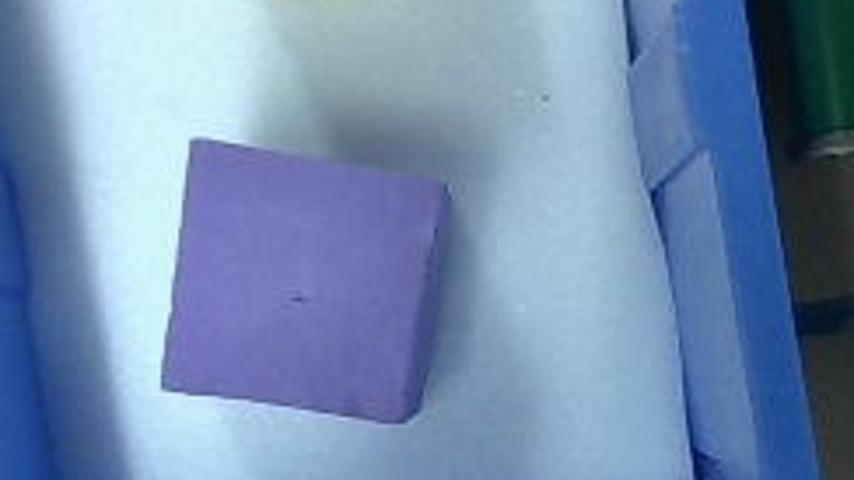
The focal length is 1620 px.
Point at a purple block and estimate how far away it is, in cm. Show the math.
Location: (309, 257)
Opposite edges: (180, 264), (437, 301)
Span in pixels = √((437 − 180)² + (301 − 264)²) = 260 px
Actual span ≈ 5.9 cm
Depth = focal length × actual span / span in pixels = 1620 × 5.9 / 260 = 36.8 cm
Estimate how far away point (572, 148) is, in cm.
42.9
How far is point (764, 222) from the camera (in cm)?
33.3
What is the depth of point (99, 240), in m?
0.425
